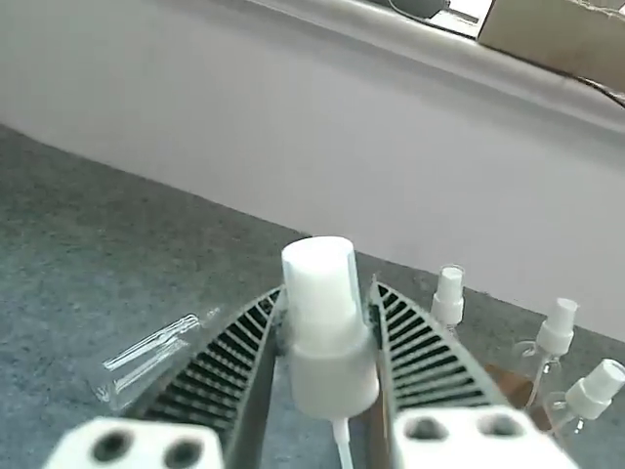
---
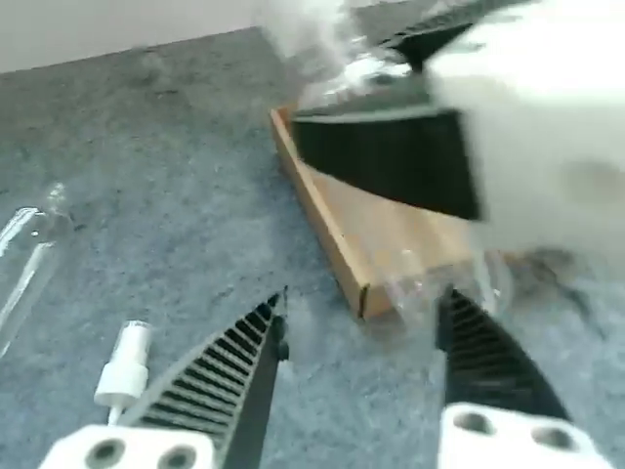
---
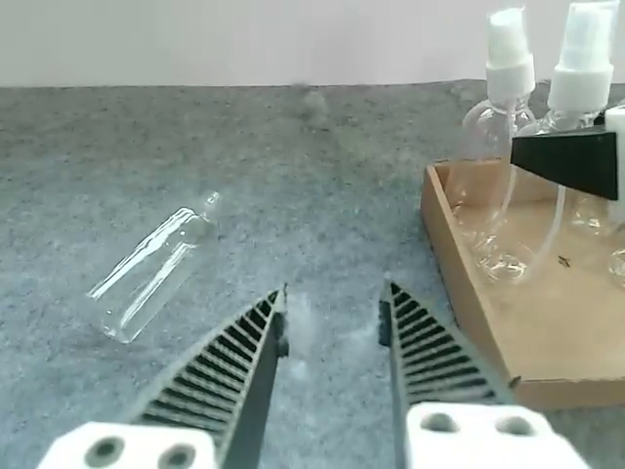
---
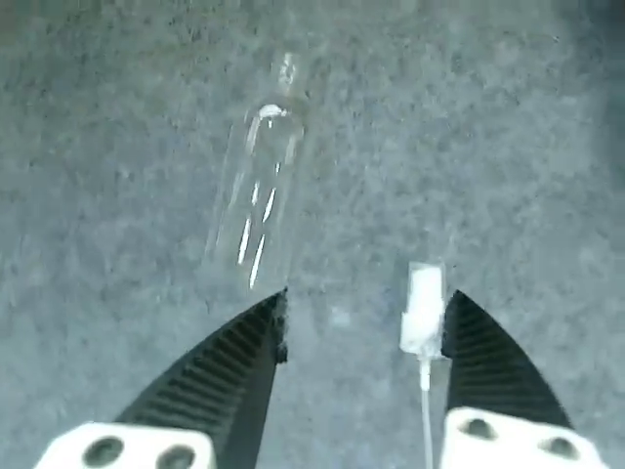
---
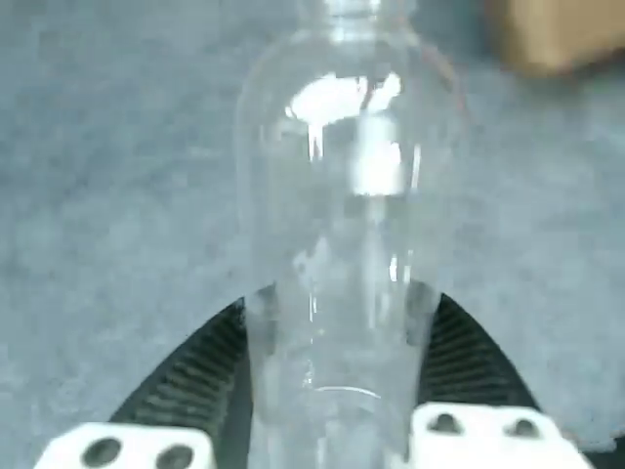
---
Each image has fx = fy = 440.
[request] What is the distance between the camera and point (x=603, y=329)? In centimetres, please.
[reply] ~24.3cm
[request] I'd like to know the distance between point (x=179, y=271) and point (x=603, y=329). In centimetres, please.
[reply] ~23.8cm
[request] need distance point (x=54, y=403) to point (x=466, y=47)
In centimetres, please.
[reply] ~32.2cm
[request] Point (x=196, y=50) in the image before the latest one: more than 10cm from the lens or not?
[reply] yes
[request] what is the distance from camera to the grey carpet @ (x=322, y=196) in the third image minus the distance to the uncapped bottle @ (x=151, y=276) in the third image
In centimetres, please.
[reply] ~4.7cm
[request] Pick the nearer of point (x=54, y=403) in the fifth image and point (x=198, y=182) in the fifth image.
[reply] point (x=198, y=182) in the fifth image
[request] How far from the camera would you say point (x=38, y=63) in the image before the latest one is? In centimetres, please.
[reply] ~24.9cm
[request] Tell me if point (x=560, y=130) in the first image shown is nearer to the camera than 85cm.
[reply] yes
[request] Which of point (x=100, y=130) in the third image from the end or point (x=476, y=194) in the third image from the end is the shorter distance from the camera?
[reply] point (x=476, y=194) in the third image from the end
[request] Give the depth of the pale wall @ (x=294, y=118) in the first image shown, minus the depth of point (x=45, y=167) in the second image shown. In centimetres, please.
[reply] 14.1cm
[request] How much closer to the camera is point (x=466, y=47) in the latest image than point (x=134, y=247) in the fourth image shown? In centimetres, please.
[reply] 4.8cm
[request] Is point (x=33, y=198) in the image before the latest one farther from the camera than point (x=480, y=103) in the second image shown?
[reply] yes
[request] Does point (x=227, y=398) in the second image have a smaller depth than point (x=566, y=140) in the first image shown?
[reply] yes
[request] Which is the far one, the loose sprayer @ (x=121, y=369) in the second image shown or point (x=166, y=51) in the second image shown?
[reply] point (x=166, y=51) in the second image shown
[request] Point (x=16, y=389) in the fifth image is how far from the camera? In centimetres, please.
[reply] ~29.0cm
